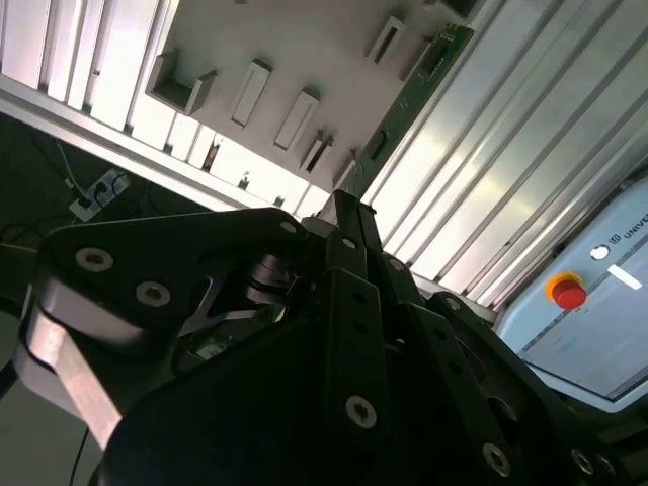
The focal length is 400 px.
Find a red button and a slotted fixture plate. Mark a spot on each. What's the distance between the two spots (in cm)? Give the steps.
Red button: at (570, 296), depth ≈ 39.8 cm
Slotted fixture plate: at (532, 129), depth ≈ 36.6 cm
Gap in the image plane ≈ 16.8 cm
Depth gap = 39.8 - 36.6 = 3.2 cm
Total distance = √(gap in the image plane² + depth gap²) = √(16.8² + 3.2²) = 17.1 cm
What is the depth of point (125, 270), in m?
0.075
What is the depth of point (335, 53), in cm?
33.2
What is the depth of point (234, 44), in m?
0.331
